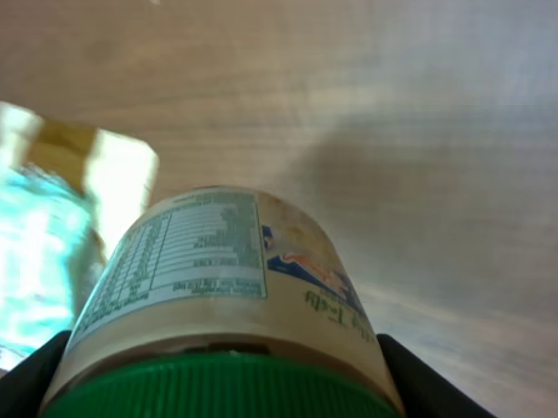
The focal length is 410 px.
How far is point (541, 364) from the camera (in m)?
0.20
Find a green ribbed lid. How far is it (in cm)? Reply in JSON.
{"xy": [228, 393], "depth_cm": 5.7}
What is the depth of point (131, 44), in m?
0.27
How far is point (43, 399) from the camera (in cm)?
7.1
